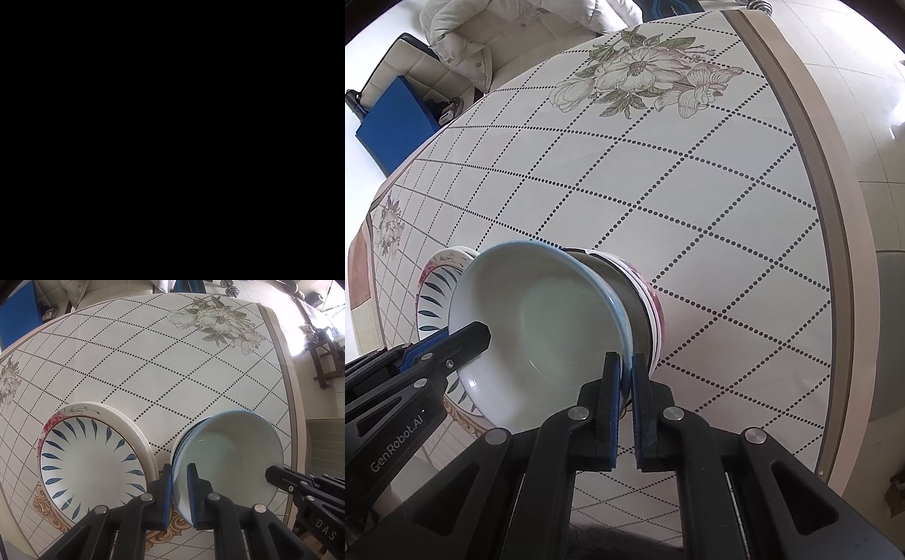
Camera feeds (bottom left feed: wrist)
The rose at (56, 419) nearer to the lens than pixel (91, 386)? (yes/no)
Yes.
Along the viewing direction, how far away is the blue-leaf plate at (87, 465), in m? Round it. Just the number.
0.19
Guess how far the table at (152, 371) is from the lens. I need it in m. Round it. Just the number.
0.22
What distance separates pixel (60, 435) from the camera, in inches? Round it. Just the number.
7
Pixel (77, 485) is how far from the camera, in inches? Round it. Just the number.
7
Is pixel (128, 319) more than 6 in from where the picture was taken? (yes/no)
Yes.
